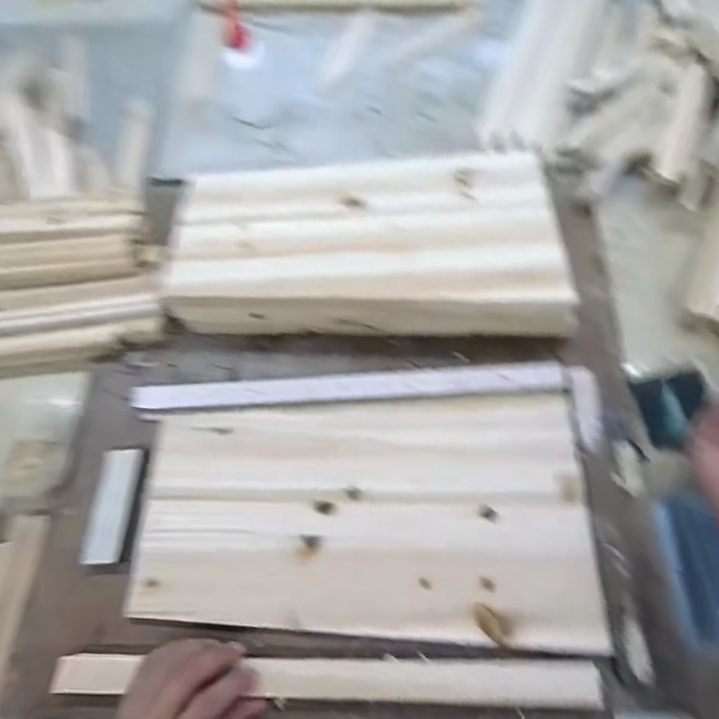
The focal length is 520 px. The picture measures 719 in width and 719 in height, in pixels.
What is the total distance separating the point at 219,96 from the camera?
774 mm

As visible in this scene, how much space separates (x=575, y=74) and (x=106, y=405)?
2.478 ft

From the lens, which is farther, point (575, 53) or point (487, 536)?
point (575, 53)

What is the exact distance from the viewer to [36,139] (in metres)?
0.690

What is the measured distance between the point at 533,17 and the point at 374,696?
3.037ft

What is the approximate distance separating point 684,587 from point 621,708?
118 millimetres

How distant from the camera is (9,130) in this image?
2.251 feet

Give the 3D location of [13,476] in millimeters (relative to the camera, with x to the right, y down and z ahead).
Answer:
(-356, 121, 534)

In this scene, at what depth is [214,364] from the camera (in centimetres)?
59.1

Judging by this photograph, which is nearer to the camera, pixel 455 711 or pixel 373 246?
pixel 455 711

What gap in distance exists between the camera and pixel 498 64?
0.770 m

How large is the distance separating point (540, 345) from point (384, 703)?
0.376 meters

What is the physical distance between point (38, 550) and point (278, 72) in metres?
0.685

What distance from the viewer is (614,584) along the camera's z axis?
0.443 meters

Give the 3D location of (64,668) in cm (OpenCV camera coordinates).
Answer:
(-25.5, 26.8, 44.2)

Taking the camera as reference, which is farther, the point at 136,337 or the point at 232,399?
the point at 136,337

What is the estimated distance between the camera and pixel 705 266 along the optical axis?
0.589 m

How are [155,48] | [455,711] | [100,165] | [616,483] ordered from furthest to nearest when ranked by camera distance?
[155,48], [100,165], [616,483], [455,711]

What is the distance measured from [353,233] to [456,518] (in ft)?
1.074

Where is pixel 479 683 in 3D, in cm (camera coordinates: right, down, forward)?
(10.3, 27.8, 43.1)

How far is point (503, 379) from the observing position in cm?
54.7

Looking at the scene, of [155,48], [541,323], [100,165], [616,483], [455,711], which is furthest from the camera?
[155,48]

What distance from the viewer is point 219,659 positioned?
1.386 feet
